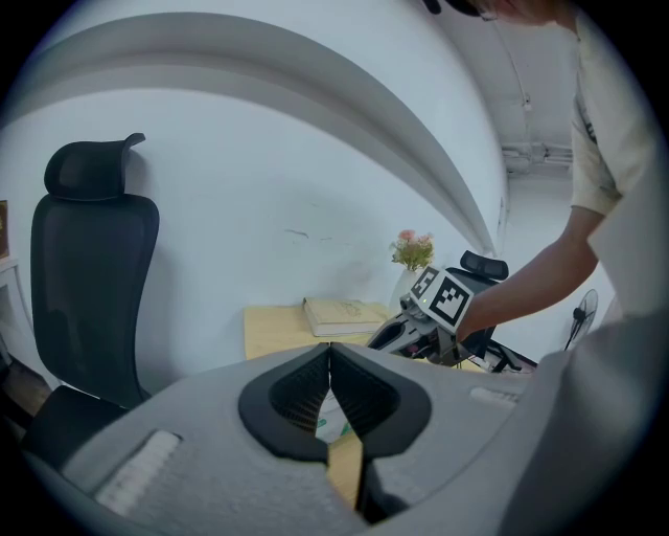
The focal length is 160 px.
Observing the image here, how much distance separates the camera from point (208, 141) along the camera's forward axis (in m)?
0.279

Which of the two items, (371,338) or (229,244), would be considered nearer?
(371,338)

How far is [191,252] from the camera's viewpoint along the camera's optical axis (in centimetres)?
33.8

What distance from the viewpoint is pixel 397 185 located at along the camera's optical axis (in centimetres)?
62.7

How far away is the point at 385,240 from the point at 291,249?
412mm

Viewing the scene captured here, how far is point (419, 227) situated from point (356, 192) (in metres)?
0.457

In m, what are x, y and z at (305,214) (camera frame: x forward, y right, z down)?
(0.472, -0.088, -0.163)

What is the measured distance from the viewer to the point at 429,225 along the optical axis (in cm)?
82.8

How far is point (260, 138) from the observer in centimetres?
34.3

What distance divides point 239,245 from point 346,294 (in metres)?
0.432

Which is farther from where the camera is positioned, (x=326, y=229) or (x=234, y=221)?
(x=326, y=229)

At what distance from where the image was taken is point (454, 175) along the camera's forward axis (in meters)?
0.640

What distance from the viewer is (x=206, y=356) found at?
0.410 meters

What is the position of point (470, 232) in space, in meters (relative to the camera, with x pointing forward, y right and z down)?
(1.288, 1.388, -0.340)

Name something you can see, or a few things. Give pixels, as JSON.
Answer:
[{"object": "pack", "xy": [330, 419]}]

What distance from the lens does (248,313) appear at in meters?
0.421

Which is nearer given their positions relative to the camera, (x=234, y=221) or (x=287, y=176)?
(x=234, y=221)

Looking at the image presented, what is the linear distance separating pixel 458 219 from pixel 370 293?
102.0 centimetres
